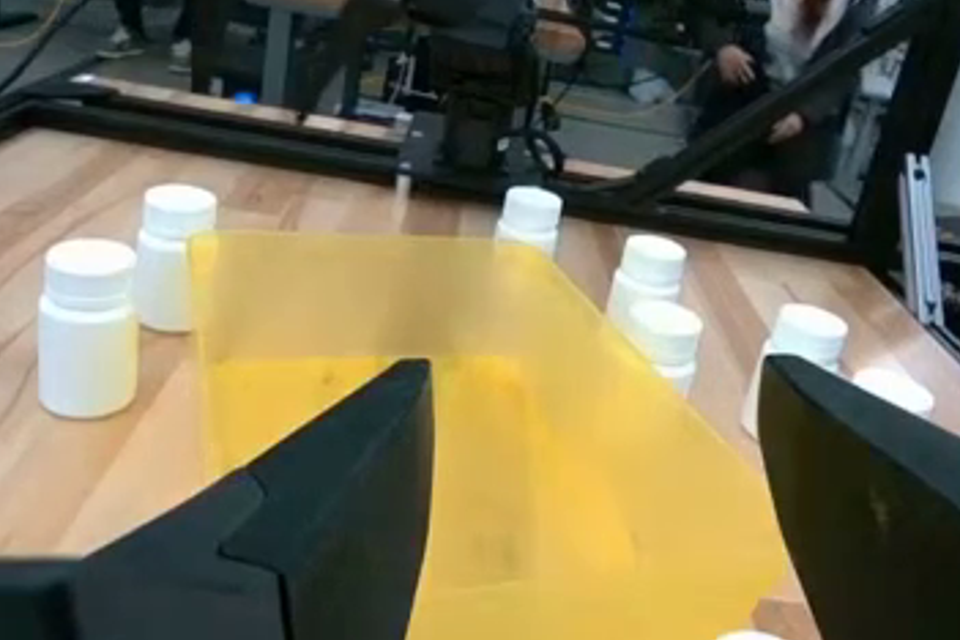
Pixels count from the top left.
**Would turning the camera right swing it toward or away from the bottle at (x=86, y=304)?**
away from

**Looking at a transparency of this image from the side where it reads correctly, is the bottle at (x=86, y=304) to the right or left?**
left

